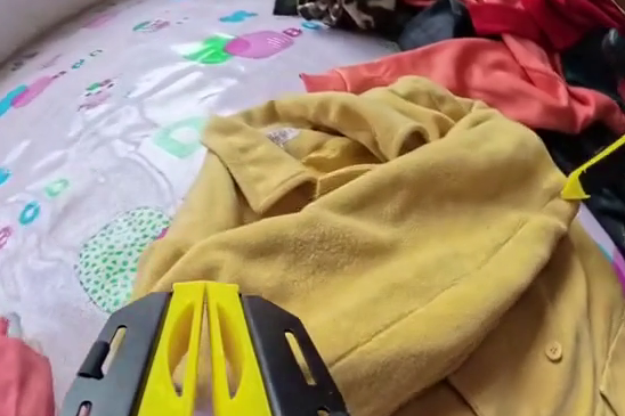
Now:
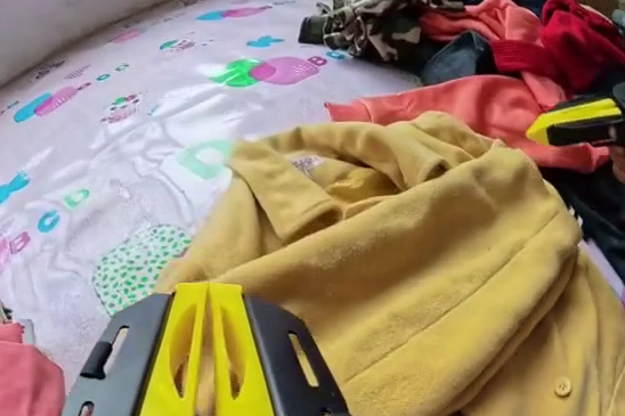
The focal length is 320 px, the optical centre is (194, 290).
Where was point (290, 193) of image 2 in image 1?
[264, 166]
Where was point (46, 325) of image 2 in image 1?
[32, 317]
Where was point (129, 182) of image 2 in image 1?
[106, 168]
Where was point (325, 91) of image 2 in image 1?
[301, 63]
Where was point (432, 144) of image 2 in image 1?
[409, 109]
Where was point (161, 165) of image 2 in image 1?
[139, 148]
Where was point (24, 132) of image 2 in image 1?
[2, 126]
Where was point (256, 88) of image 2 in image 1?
[231, 63]
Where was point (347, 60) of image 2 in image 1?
[322, 30]
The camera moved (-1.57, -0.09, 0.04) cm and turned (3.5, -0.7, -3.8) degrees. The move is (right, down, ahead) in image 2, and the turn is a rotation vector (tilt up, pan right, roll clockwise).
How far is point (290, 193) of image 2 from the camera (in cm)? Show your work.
In image 1: (264, 166)
Lens distortion: too large to triangulate
Estimated depth ~ 30.9 cm
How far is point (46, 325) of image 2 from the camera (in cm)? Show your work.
In image 1: (32, 317)
Lens distortion: too large to triangulate
Estimated depth ~ 36.7 cm
